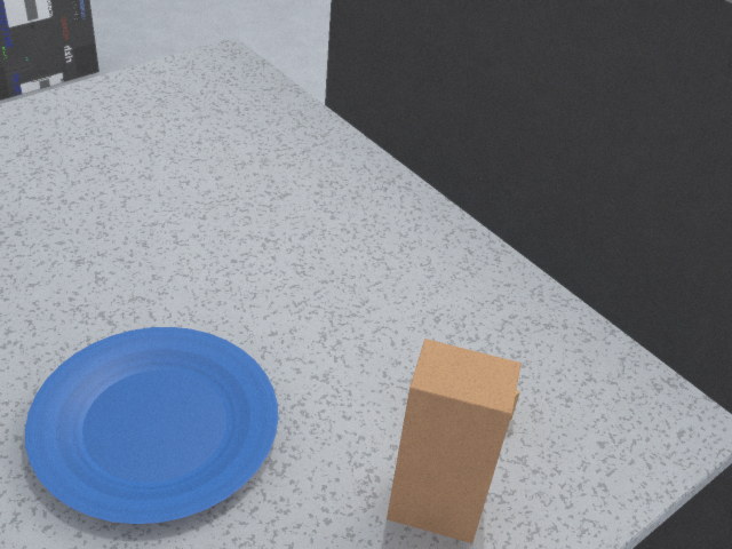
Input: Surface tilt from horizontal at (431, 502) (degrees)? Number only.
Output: 90
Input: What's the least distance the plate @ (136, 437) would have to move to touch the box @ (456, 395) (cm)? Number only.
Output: 13
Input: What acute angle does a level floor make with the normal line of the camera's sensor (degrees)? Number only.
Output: 42
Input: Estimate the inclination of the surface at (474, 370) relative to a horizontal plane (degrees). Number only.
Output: 0
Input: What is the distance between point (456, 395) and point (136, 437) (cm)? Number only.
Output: 36
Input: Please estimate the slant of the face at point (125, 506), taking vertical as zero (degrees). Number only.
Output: 78
